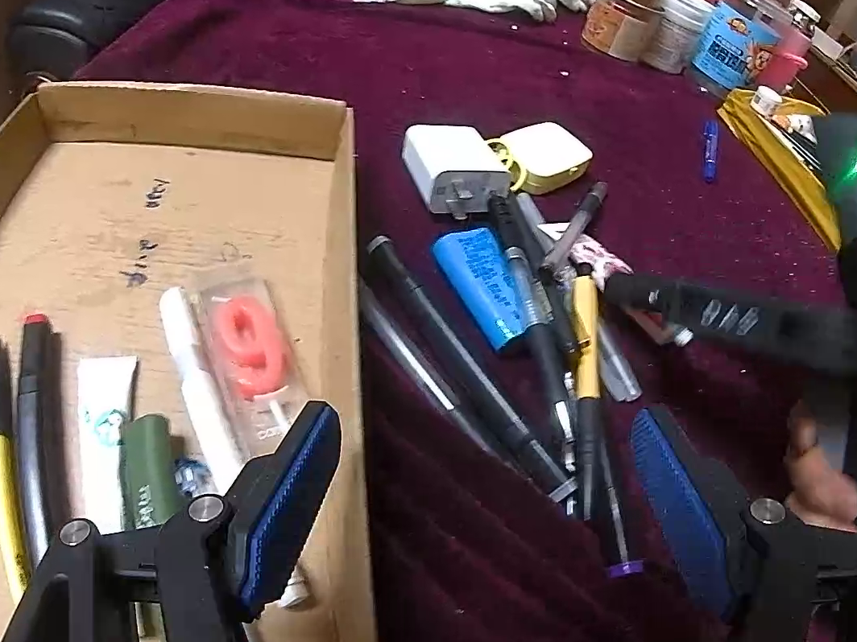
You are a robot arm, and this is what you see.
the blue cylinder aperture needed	2.8 centimetres
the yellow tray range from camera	47.9 centimetres
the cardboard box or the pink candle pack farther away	the cardboard box
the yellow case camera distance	32.0 centimetres
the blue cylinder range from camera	23.0 centimetres
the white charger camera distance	25.8 centimetres
